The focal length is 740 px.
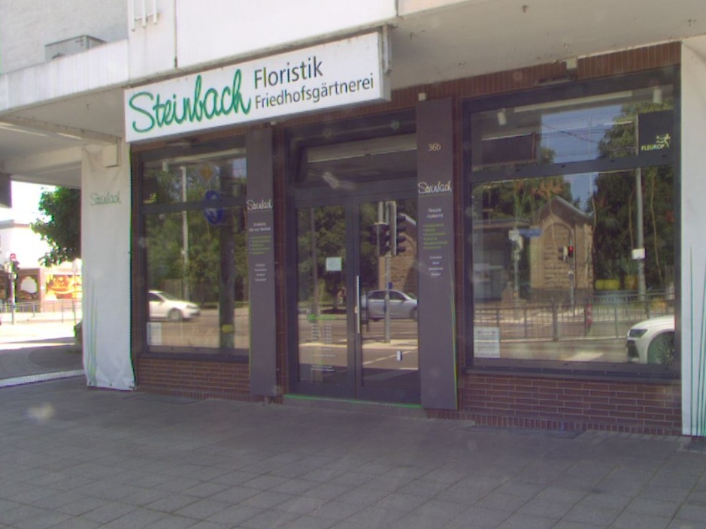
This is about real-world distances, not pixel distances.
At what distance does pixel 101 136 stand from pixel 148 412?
3658mm

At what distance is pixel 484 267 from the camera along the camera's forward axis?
7.79 m

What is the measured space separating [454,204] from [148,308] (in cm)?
495

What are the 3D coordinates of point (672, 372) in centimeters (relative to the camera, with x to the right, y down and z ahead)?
(277, 89, 615)

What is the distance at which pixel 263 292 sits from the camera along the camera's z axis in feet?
28.3

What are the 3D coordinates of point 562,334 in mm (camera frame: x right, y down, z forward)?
(2053, 665, 7076)

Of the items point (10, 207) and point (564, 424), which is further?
point (10, 207)

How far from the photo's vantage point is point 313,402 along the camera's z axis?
8288 mm

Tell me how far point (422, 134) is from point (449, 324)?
1.84m

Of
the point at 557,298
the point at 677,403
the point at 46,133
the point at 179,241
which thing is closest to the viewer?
the point at 677,403

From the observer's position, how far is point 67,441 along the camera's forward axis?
7.44m

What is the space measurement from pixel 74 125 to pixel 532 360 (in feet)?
20.7

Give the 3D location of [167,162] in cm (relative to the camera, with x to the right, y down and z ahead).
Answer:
(-247, -131, 1026)

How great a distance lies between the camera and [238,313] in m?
9.51

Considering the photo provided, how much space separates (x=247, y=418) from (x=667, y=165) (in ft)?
15.9

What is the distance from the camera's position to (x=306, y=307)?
29.5 ft

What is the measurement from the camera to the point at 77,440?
7399 mm

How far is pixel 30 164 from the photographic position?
11.5 metres

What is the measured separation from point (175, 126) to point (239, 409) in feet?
10.2

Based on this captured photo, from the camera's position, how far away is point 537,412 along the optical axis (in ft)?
22.5

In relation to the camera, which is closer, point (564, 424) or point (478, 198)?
point (564, 424)

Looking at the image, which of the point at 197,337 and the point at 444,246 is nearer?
the point at 444,246

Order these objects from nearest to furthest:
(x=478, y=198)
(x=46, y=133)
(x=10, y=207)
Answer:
1. (x=478, y=198)
2. (x=46, y=133)
3. (x=10, y=207)
